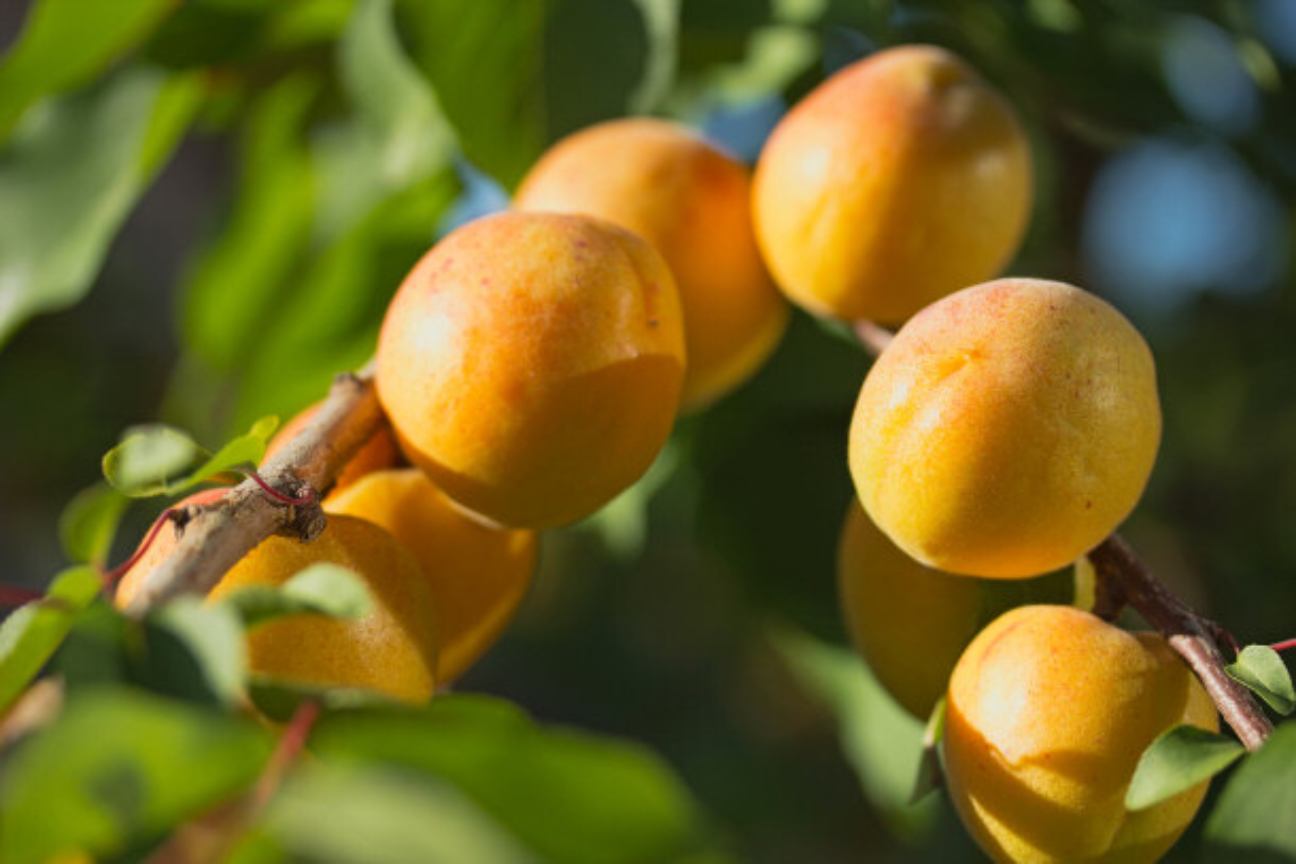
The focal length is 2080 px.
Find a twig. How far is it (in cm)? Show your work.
Location: (260, 508)
Edges: (132, 614), (377, 395)
Size in pixels = √((377 − 132)² + (614 − 395)²) = 329 px
Physical size ≈ 4.4 cm
Distance = focal length × physical size ÷ size in pixels = 2080 × 4.4 ÷ 329 = 27.8 cm
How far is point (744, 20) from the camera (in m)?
0.413
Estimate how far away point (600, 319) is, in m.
0.304
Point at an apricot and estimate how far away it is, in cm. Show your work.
Location: (534, 364)
Edges: (464, 504), (604, 221)
Size in pixels = √((604 − 464)² + (504 − 221)²) = 316 px
Physical size ≈ 4.6 cm
Distance = focal length × physical size ÷ size in pixels = 2080 × 4.6 ÷ 316 = 30.3 cm
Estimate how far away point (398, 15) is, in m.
0.386
